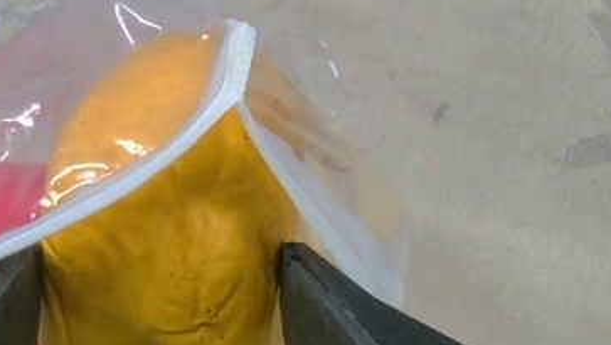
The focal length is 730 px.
Looking at this photo, is point (66,318) or point (90,53) farther from where the picture was taken?
Answer:
point (90,53)
What distance is point (574,37) from the camera at in cm? Roughly is fine. Leave out the unit.
Answer:
34
Tell me if point (482,5) is nearer to the camera than 60 centimetres.
Answer:
yes
What's the distance to point (547,182) from the camera position in cm? Roughly is fine. Leave out the unit.
Answer:
33
How far off is point (537,270) from point (66,318) in cm? Roughly is fine. Leave out the unit.
Answer:
23
At what distance from the camera does point (537,270) appear in cm? Roughly is fine. Leave out the unit.
Answer:
32
Estimate how far point (90,53) lies from point (482,5) in the physical scene. Give it in cm. Roughly is fine. Leave out the unit.
Answer:
19
